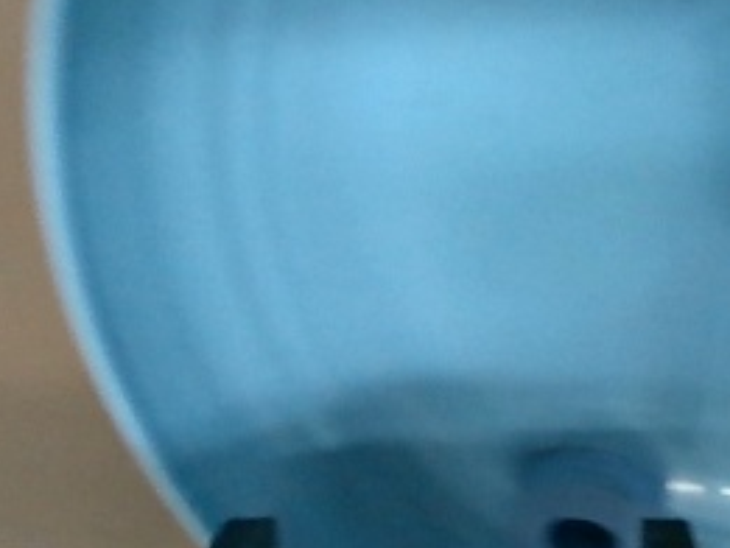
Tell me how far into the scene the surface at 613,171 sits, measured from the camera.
Approximately 5.7 in.
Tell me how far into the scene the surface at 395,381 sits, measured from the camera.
Approximately 6.7 in.
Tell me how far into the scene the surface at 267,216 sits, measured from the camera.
Approximately 6.2 in.
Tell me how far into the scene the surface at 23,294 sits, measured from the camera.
Approximately 7.7 in.
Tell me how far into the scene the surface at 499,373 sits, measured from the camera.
Approximately 6.5 in.
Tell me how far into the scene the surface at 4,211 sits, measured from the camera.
Approximately 7.4 in.
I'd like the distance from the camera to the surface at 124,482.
Approximately 8.3 in.
